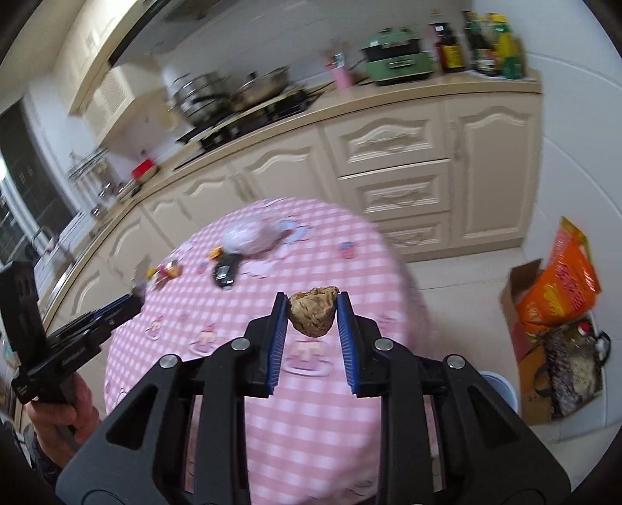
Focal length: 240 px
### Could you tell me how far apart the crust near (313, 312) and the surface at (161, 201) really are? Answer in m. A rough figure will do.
~1.35 metres

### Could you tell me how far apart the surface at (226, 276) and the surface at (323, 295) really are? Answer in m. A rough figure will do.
~0.27 metres

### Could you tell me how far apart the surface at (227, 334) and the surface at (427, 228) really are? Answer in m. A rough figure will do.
~0.88 metres

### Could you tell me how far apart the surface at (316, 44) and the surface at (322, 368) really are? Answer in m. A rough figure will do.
~1.32 metres

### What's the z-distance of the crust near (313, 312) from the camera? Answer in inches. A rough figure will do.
~4 inches

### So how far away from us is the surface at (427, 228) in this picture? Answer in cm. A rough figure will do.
~91 centimetres

